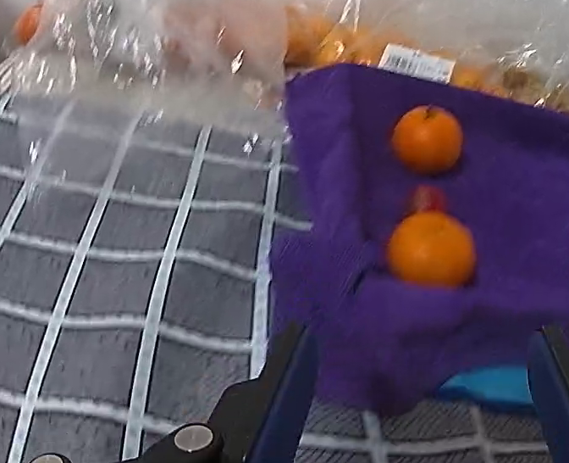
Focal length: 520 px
1. The spot at pixel [43, 449] — depth, in cm?
15.1 cm
2. Depth of the spot at pixel [157, 132] from the viewer, in cm?
28.6 cm
3. How far from the camera would you say the purple towel at [559, 193] is, in cm?
31.9 cm
4. Find which of the spot at pixel [27, 31] and the spot at pixel [543, 260] lies farther from the camera.
The spot at pixel [27, 31]
